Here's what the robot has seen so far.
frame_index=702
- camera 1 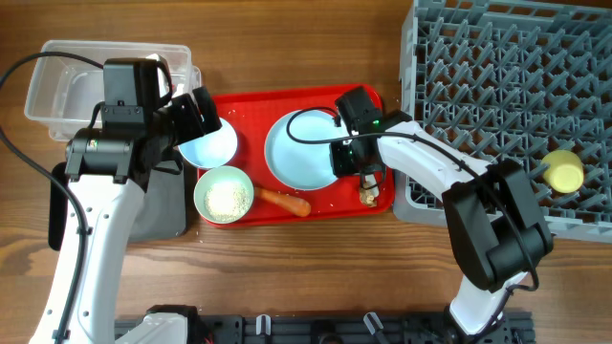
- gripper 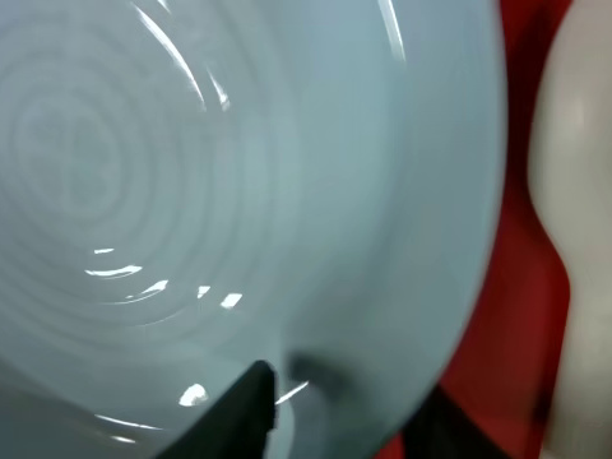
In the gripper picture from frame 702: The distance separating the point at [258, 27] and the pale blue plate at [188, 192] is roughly four centimetres.
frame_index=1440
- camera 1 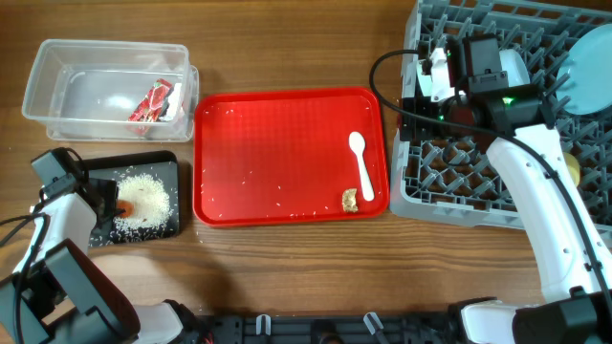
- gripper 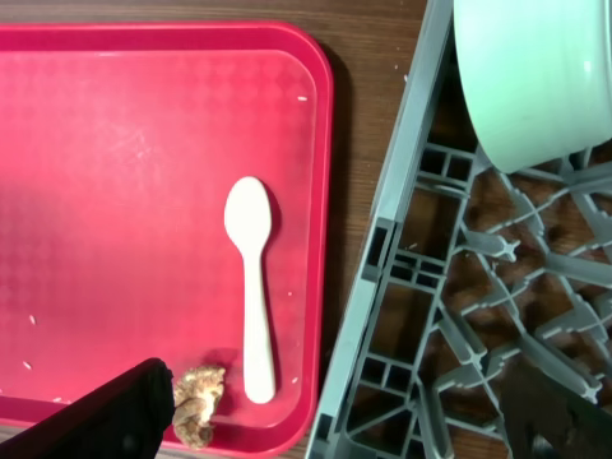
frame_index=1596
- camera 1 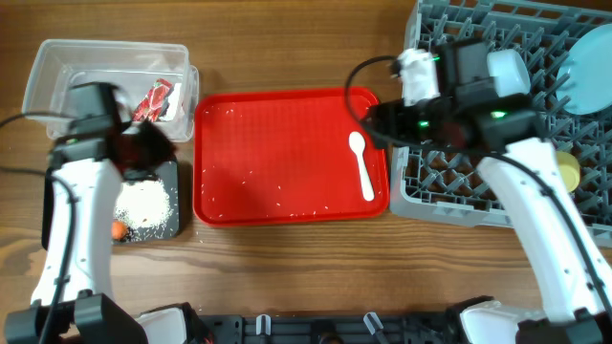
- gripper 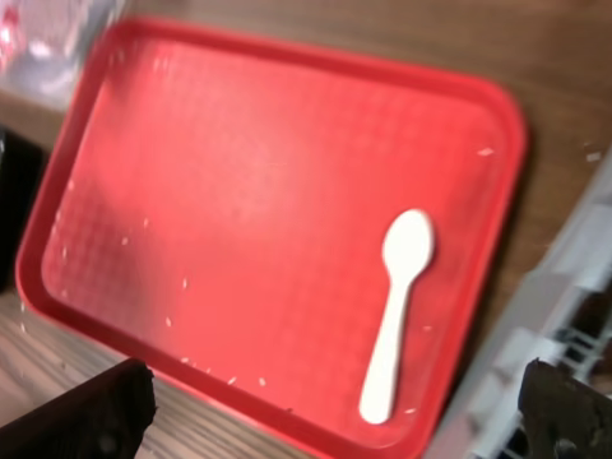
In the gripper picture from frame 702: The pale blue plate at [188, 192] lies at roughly ten centimetres from the camera.
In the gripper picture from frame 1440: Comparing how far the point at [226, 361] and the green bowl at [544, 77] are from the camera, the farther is the point at [226, 361].
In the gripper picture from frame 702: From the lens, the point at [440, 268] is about eight centimetres away.
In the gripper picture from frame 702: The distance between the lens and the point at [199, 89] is nine centimetres.
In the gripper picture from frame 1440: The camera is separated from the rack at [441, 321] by twenty-six centimetres.
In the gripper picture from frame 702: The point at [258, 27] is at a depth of eight centimetres.
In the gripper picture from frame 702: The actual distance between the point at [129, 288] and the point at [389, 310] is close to seven centimetres.
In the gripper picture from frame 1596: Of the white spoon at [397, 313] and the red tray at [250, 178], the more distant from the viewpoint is the red tray.
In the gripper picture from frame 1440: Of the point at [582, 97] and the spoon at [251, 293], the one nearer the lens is the point at [582, 97].
